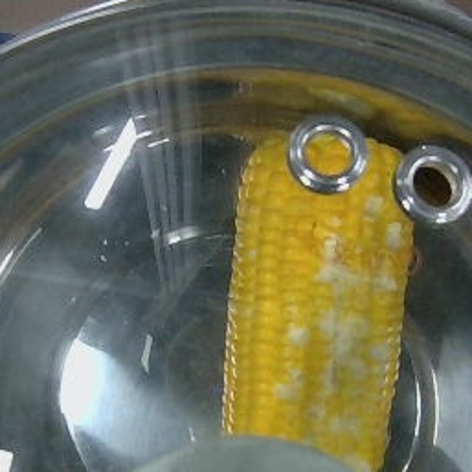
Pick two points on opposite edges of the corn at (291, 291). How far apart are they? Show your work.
True size ≈ 5.0 cm
Edge pixels: (229, 283), (404, 307)
Size in the image = √((404 - 229)² + (307 - 283)²) = 177 px
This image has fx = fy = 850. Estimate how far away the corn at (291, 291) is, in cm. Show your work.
Distance from the camera = focal length × true size / size in the image = 850 × 5.0 / 177 = 24.0 cm
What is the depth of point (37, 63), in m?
0.194
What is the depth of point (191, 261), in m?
0.287
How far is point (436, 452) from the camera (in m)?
0.279
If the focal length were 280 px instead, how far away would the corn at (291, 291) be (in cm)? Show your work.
Distance from the camera = focal length × true size / size in the image = 280 × 5.0 / 177 = 7.9 cm
